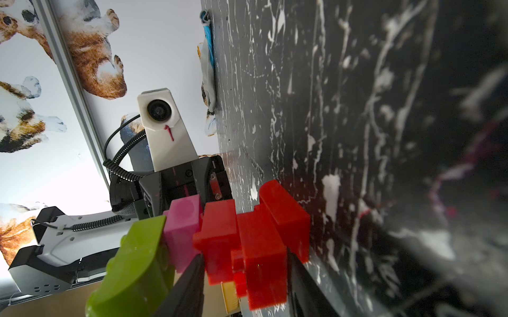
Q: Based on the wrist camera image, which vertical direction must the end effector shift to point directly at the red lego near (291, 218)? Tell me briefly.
Should be up.
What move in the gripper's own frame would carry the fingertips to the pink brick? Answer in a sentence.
Go 1.5 inches to the left, 0.5 inches up and 0.8 inches forward.
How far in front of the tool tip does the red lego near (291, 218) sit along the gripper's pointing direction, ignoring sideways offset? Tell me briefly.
I'd say 0.3 inches.
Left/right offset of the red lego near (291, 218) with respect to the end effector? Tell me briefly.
Roughly 0.9 inches to the right.
